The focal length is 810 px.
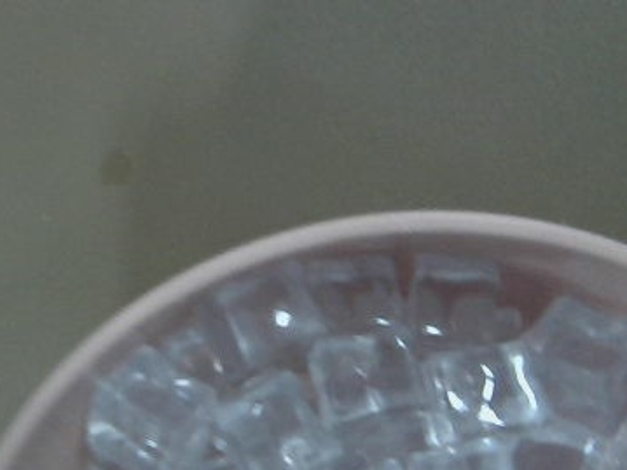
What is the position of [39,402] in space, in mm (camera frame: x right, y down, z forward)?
(-53, 33, 154)

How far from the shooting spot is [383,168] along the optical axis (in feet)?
0.82

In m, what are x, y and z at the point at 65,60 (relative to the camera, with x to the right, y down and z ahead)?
(-0.076, -0.054, 0.241)

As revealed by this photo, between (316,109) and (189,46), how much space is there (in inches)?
1.70

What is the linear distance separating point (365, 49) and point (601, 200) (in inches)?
3.32

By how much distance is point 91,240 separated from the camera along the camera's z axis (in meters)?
0.25

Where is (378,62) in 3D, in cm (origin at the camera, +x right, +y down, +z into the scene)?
(1.9, -5.2, 24.5)

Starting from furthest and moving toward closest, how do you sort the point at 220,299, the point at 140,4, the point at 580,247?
the point at 140,4, the point at 220,299, the point at 580,247

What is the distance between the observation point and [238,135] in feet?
0.81

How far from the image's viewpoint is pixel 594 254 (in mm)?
157

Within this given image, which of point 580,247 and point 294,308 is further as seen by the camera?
point 294,308

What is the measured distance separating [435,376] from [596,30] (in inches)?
4.74

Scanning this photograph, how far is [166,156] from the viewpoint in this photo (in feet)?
0.80

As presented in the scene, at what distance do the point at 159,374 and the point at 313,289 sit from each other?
4.3 centimetres

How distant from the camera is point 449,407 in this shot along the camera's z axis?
0.20 meters

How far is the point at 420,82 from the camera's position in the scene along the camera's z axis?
0.25 m

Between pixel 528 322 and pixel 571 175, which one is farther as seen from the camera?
pixel 571 175

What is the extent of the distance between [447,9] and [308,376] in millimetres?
119

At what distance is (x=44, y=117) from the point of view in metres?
0.24

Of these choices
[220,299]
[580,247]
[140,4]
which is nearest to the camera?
[580,247]

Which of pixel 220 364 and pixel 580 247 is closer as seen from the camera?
pixel 580 247

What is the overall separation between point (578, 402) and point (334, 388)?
0.06 metres

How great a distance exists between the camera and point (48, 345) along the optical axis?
249mm
